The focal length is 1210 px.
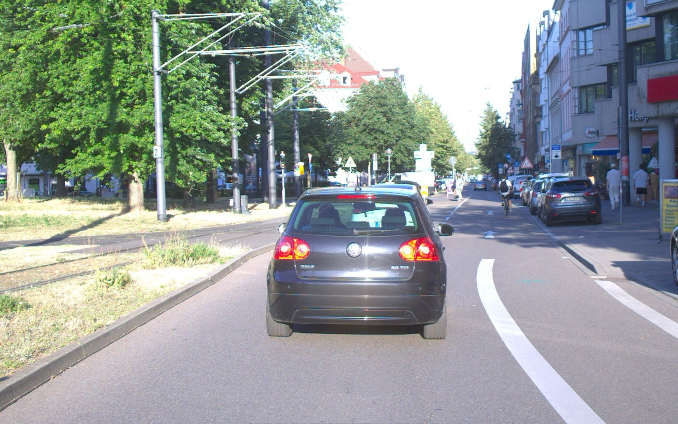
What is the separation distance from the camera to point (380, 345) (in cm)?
1112

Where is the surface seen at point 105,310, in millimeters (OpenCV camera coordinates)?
(-2579, 1132, 13483)

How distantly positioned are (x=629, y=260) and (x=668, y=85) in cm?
2587

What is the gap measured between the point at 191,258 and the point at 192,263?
0.13 metres

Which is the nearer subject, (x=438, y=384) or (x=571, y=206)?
(x=438, y=384)

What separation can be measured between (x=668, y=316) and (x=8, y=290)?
8.81 metres

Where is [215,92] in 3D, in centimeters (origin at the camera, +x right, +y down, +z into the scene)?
(-452, -428, 4527)

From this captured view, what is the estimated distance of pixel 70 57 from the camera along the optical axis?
145 feet

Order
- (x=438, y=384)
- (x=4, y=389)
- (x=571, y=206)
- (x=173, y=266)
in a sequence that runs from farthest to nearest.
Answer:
(x=571, y=206) > (x=173, y=266) > (x=438, y=384) > (x=4, y=389)

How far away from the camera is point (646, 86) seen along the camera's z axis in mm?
55621

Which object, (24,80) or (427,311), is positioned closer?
(427,311)

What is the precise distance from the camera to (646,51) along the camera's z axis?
186ft

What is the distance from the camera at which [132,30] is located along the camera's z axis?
42.9 m

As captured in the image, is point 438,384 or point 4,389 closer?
point 4,389

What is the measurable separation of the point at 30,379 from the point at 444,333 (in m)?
3.90

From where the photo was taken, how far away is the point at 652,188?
4936 centimetres

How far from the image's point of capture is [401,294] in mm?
10500

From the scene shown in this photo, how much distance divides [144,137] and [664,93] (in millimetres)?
19472

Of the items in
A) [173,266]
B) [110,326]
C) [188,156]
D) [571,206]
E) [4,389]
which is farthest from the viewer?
[188,156]

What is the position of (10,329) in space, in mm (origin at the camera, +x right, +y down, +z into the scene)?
(-3197, 1190, 11862)

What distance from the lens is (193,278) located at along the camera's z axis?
17.0 metres

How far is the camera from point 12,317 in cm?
1282

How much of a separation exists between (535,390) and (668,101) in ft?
127
